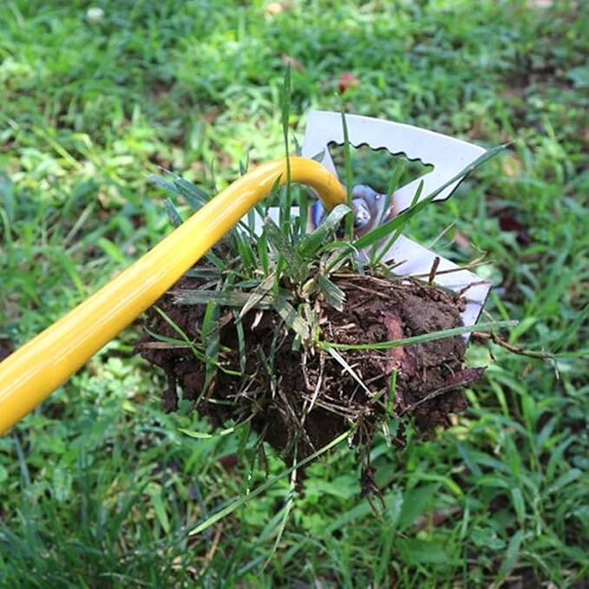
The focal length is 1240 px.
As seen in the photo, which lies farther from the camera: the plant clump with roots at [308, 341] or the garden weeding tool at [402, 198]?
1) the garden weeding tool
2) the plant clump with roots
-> 1
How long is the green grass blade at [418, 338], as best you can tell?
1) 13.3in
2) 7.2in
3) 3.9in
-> 3
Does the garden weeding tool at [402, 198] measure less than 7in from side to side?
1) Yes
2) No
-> 1
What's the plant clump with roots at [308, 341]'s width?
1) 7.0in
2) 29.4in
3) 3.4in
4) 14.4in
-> 1
